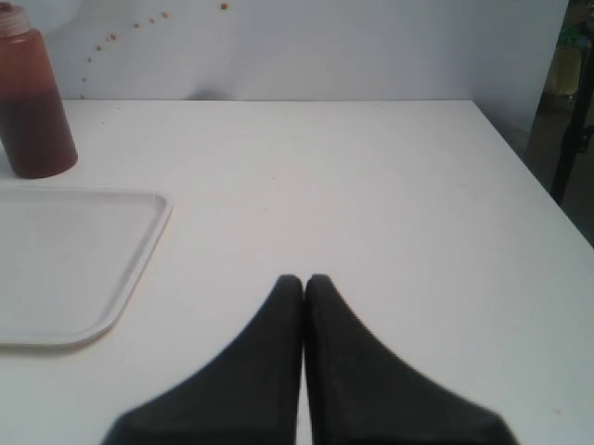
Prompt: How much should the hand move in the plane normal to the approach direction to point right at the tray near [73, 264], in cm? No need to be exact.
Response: left by 19 centimetres, down by 11 centimetres

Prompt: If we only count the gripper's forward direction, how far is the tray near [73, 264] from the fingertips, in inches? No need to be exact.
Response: 10 inches

